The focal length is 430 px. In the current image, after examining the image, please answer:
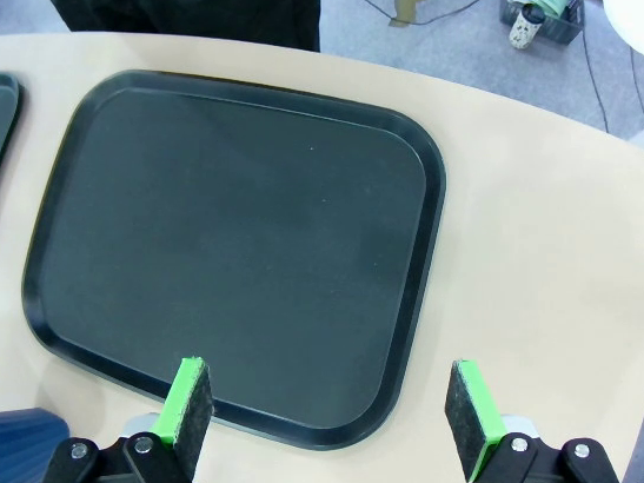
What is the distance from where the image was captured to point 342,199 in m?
0.329

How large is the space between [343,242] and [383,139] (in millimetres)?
89

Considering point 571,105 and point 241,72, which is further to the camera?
point 571,105

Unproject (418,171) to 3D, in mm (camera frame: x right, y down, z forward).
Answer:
(76, -56, 328)

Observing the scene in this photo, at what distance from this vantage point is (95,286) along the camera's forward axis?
334 mm

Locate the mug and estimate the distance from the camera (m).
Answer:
[7, 456], 0.226 m

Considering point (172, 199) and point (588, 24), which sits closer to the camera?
point (172, 199)

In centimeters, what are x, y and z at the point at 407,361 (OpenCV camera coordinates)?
(6.2, 8.7, 29.6)

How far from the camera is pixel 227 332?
1.048ft

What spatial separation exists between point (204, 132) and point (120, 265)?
0.440 ft

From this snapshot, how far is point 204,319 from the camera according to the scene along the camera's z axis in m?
0.322

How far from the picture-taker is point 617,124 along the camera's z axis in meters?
1.200

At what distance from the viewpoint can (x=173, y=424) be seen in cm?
9.9

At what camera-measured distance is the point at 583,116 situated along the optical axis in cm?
121.7

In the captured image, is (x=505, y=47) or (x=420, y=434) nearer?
(x=420, y=434)

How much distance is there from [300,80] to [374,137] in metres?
0.085

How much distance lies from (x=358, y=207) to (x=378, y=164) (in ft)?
0.128

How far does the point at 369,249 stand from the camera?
0.321 metres
